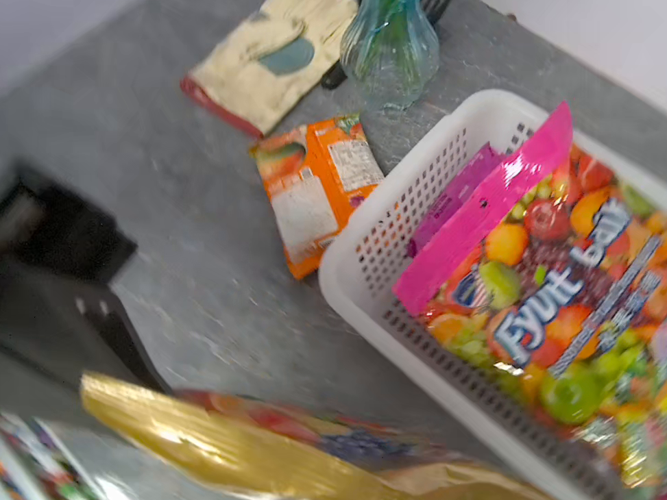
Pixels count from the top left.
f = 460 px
camera distance point (264,312) minus point (94,383) - 311 mm
depth reading for point (532,196) - 391 mm
range to point (420,71) - 528 mm
point (301,317) depth value - 465 mm
camera depth of point (26,42) - 672 mm
point (532,196)–point (26,42) distance - 666 mm
